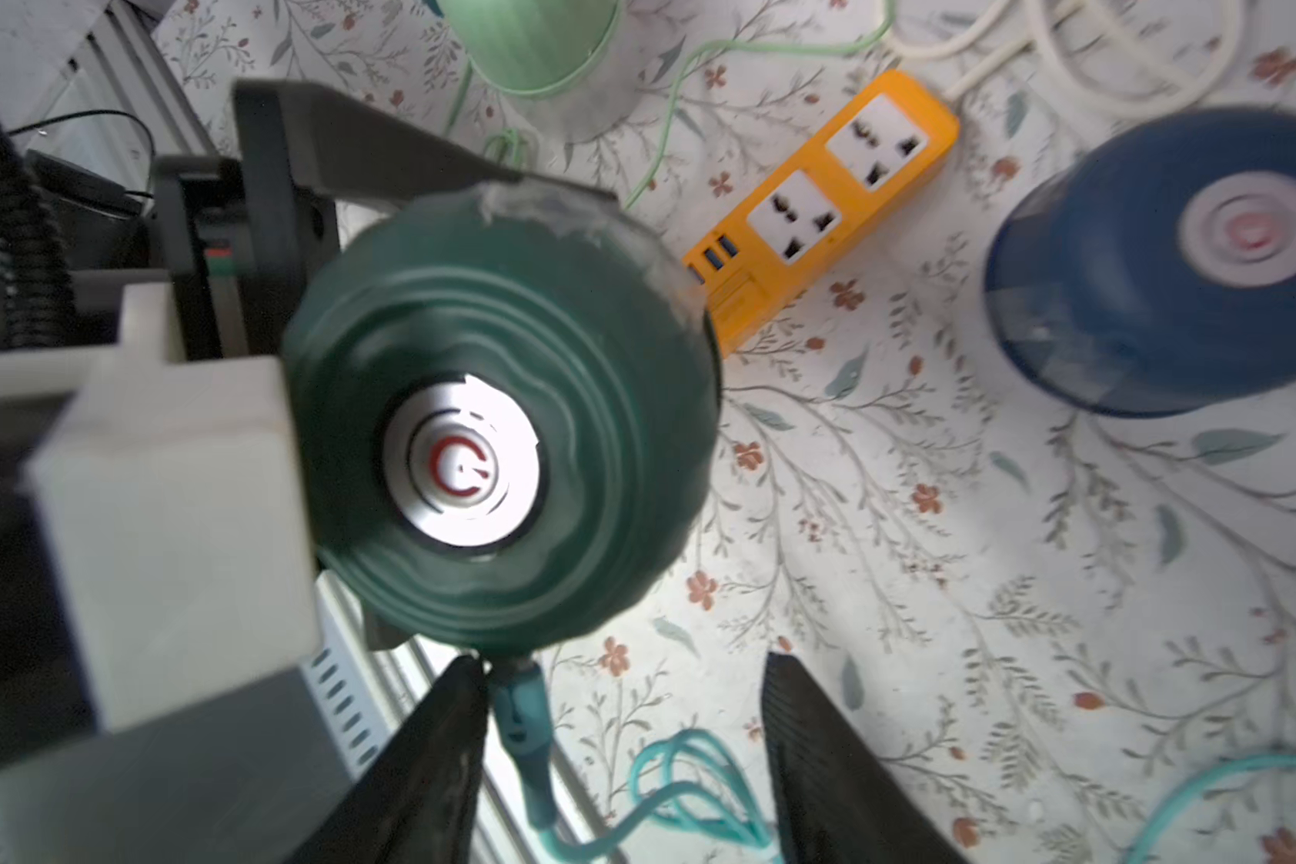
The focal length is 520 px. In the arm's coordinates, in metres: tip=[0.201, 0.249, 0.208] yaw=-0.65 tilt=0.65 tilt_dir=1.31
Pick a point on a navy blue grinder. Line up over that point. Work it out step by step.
Navy blue grinder: pixel (1187, 261)
Going straight down, the gripper lands at: (730, 541)
Error right in the image ≈ 0.140 m
Error up in the image ≈ 0.092 m
Image right, in the arm's axes = (cos(yaw), sin(yaw)) = (cos(-0.65), sin(-0.65)) = (0.796, -0.605)
Image up, in the arm's axes = (-sin(yaw), cos(yaw)) = (0.605, 0.796)
Move = error right × image right + error up × image up = 0.140 × (0.796, -0.605) + 0.092 × (0.605, 0.796) = (0.167, -0.011) m
New position = tip + move = (0.201, 0.249) + (0.167, -0.011) = (0.368, 0.238) m
Length of the move = √(0.167² + (-0.011)²) = 0.167 m
Lined up before the move (within 0.02 m)? 0.167 ≥ 0.02, so no
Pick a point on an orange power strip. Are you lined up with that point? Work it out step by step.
Orange power strip: pixel (828, 205)
Going straight down, the gripper lands at: (730, 541)
Error right in the image ≈ 0.055 m
Error up in the image ≈ 0.157 m
Image right, in the arm's axes = (cos(yaw), sin(yaw)) = (cos(-0.65), sin(-0.65)) = (0.796, -0.605)
Image up, in the arm's axes = (-sin(yaw), cos(yaw)) = (0.605, 0.796)
Move = error right × image right + error up × image up = 0.055 × (0.796, -0.605) + 0.157 × (0.605, 0.796) = (0.139, 0.092) m
New position = tip + move = (0.201, 0.249) + (0.139, 0.092) = (0.340, 0.341) m
Length of the move = √(0.139² + 0.092²) = 0.167 m
Lined up (within 0.02 m)? 0.167 ≥ 0.02, so no
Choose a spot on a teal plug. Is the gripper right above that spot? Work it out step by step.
Teal plug: pixel (520, 712)
Going straight down, the gripper lands at: (730, 541)
Error right in the image ≈ -0.019 m
Error up in the image ≈ -0.005 m
Image right, in the arm's axes = (cos(yaw), sin(yaw)) = (cos(-0.65), sin(-0.65)) = (0.796, -0.605)
Image up, in the arm's axes = (-sin(yaw), cos(yaw)) = (0.605, 0.796)
Move = error right × image right + error up × image up = -0.019 × (0.796, -0.605) + (-0.005) × (0.605, 0.796) = (-0.018, 0.008) m
New position = tip + move = (0.201, 0.249) + (-0.018, 0.008) = (0.183, 0.257) m
Length of the move = √((-0.018)² + 0.008²) = 0.01970 m
Lined up (within 0.02 m)? 0.01970 < 0.02, so yes
